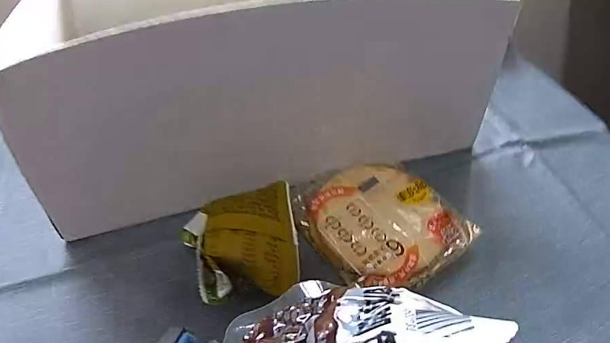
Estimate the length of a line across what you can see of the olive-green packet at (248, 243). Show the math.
Actual size: about 5.0 cm
Edge pixels: (196, 251), (295, 236)
Size in pixels = sqrt((295 - 196)^2 + (251 - 236)^2) = 100 px
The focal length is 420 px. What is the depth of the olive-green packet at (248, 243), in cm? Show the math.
Distance from the camera = focal length * actual size / size in pixels = 420 * 5.0 / 100 = 21.0 cm
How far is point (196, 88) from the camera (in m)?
0.179
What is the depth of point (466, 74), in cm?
23.7
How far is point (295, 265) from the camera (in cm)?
20.4
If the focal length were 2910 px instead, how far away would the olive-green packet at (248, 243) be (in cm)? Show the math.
Distance from the camera = focal length * actual size / size in pixels = 2910 * 5.0 / 100 = 145.5 cm
